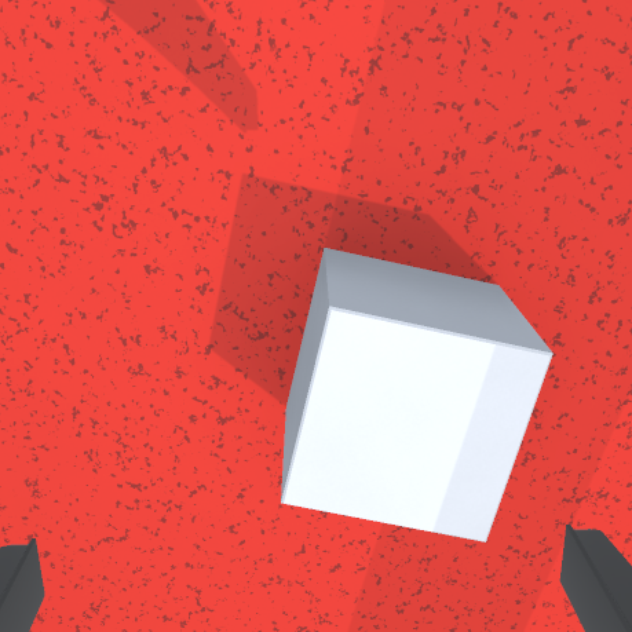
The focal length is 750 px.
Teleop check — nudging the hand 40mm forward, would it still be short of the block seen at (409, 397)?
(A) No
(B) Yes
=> (B) Yes
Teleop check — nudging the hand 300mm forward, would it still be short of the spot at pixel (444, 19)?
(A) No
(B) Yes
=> (A) No
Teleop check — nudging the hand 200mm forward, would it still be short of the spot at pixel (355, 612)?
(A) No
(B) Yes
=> (A) No
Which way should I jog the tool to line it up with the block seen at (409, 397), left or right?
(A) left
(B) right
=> (B) right
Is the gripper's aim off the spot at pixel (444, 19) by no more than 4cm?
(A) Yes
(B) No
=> (B) No
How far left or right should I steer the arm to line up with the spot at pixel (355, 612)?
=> Right: 2.0cm.
